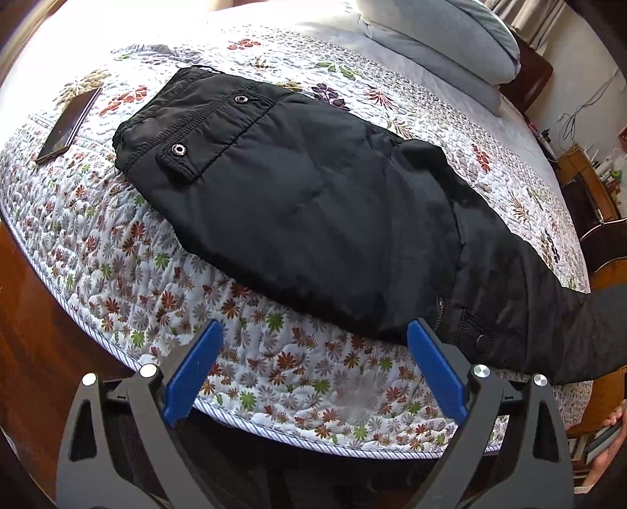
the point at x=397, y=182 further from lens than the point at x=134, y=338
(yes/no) Yes
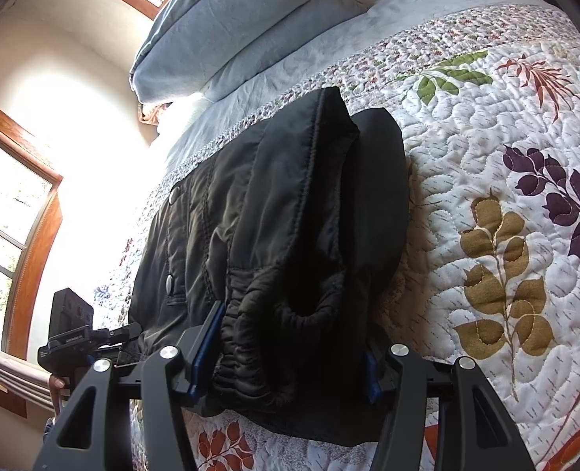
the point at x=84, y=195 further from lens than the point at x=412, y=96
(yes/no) Yes
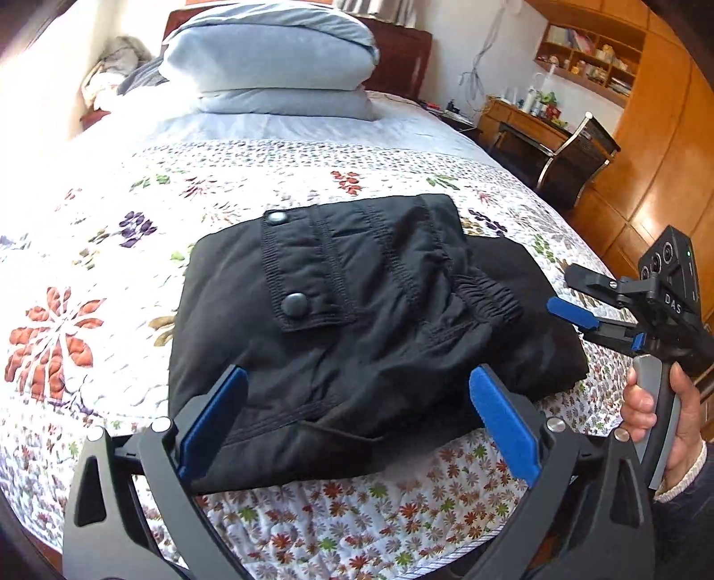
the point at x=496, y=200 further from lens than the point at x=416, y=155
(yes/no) No
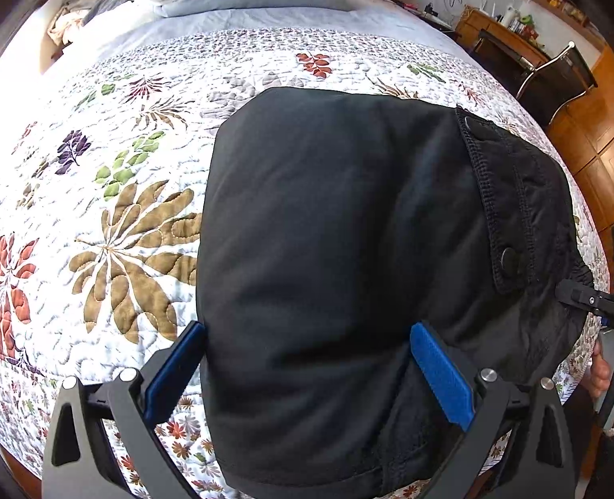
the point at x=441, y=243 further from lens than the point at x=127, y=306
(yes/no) No
